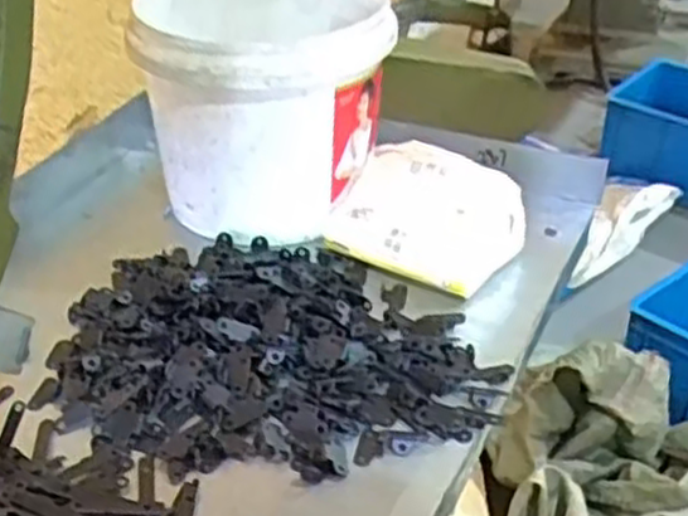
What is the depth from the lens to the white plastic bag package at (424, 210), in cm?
65.9
